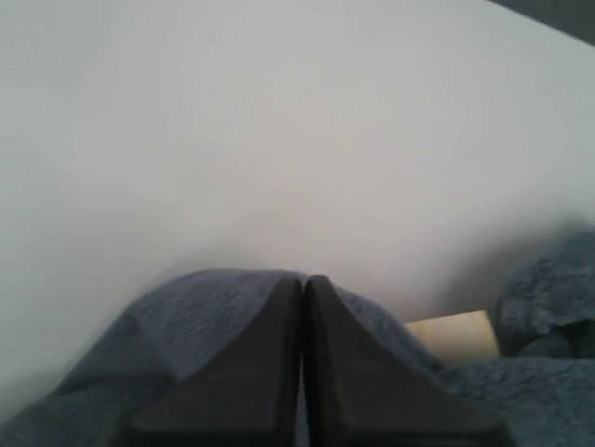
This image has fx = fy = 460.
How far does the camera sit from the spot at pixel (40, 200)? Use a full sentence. The camera sees the spot at pixel (40, 200) at a depth of 12.2 inches.
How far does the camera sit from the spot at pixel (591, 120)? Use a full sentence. The camera sees the spot at pixel (591, 120) at a depth of 11.0 inches.
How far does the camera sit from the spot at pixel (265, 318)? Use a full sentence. The camera sees the spot at pixel (265, 318) at a depth of 3.6 inches.
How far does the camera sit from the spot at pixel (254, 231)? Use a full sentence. The camera sees the spot at pixel (254, 231) at a depth of 11.2 inches.
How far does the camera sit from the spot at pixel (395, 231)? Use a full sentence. The camera sees the spot at pixel (395, 231) at a depth of 10.8 inches.
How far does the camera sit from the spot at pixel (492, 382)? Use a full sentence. The camera sees the spot at pixel (492, 382) at a depth of 5.4 inches.
